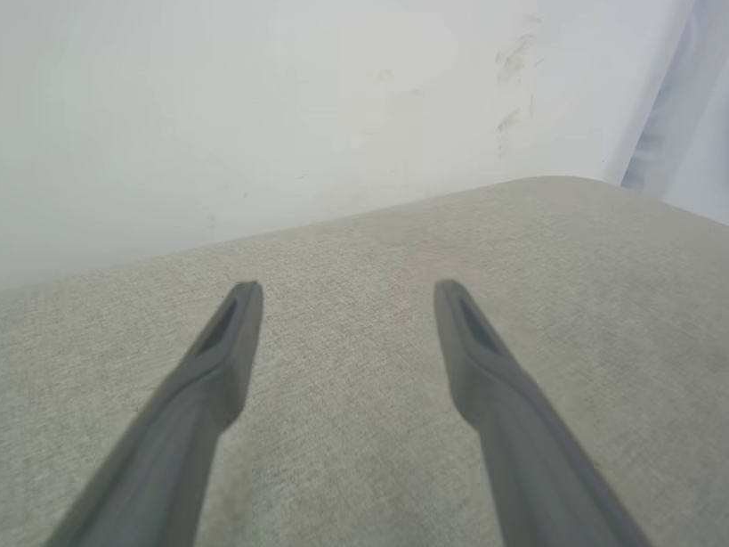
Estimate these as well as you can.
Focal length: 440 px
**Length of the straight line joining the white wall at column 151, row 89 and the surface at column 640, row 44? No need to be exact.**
approximately 81 cm

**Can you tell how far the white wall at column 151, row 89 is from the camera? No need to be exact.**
approximately 38 cm

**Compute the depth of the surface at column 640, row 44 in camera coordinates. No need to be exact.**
approximately 75 cm

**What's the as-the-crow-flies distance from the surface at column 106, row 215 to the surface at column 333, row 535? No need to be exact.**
approximately 38 cm

